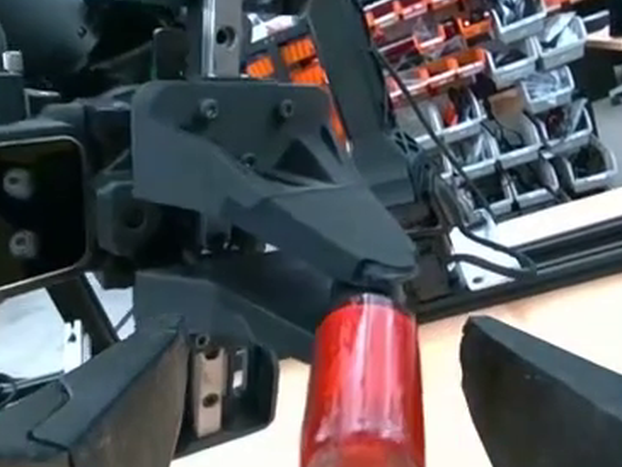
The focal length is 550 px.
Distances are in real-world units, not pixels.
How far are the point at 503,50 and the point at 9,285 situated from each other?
2109 millimetres

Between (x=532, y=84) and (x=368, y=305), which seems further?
(x=532, y=84)

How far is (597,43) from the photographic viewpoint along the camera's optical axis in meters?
1.951

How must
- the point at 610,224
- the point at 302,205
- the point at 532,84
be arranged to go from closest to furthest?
the point at 302,205
the point at 610,224
the point at 532,84

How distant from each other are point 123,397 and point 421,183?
0.450 m

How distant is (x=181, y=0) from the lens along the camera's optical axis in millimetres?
151

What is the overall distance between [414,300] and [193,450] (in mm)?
371

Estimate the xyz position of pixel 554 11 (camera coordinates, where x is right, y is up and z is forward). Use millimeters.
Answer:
(838, 770, 1985)

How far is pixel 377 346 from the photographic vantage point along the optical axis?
3.42 inches

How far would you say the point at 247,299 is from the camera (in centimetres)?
13.9

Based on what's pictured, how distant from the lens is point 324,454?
0.074m

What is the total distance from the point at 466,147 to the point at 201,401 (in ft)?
6.762

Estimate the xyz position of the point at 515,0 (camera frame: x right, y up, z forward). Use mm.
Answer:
(685, 786, 1928)

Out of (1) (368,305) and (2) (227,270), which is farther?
(2) (227,270)

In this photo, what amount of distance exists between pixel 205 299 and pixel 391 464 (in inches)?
3.37

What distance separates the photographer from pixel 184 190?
0.138m

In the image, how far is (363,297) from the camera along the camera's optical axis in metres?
0.097

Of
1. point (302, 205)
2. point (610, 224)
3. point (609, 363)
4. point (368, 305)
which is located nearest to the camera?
point (368, 305)

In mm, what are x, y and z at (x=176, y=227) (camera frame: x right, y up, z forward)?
(-42, 2, 167)

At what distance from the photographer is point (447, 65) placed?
2084mm

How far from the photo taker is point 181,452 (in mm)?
189
